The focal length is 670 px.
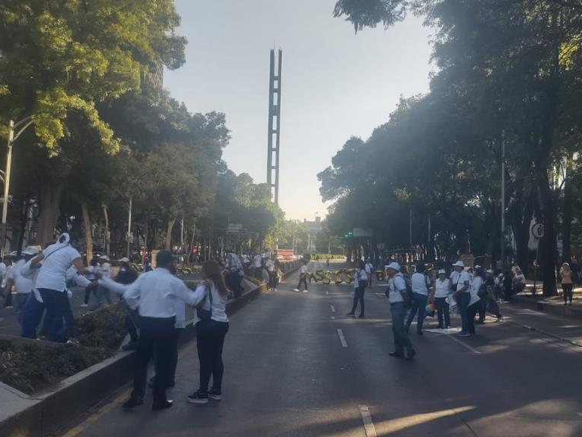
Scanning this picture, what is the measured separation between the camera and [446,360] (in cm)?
1187

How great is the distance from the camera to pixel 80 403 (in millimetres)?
7580

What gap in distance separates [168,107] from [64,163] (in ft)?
34.8

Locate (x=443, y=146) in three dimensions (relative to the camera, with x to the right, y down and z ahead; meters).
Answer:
(8.26, -3.89, 35.86)

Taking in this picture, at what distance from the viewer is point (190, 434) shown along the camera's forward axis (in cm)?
680

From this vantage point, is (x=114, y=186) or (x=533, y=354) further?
(x=114, y=186)

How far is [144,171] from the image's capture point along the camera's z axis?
41.3 m

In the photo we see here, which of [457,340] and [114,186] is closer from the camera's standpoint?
[457,340]

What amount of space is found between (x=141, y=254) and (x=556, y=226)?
3645 cm

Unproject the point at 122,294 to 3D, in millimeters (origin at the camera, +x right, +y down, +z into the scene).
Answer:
(-1928, 870, 7806)

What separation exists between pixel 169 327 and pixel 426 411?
3.19 metres

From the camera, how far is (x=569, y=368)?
11.4m

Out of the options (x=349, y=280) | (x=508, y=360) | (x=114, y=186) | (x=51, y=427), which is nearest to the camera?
(x=51, y=427)

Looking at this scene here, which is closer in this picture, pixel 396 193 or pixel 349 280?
pixel 349 280

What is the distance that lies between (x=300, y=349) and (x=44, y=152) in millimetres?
23809

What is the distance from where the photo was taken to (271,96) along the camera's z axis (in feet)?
218

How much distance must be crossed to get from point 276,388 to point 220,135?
4263cm

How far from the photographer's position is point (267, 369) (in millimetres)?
10765

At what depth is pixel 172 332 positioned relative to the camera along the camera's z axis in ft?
25.3

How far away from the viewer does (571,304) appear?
85.2 feet

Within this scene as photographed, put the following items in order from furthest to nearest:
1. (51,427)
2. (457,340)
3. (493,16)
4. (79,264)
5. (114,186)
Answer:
(114,186), (493,16), (457,340), (79,264), (51,427)

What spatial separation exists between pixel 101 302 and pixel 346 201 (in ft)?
166

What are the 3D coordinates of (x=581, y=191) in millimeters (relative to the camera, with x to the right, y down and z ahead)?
(23764, -2167, 53719)
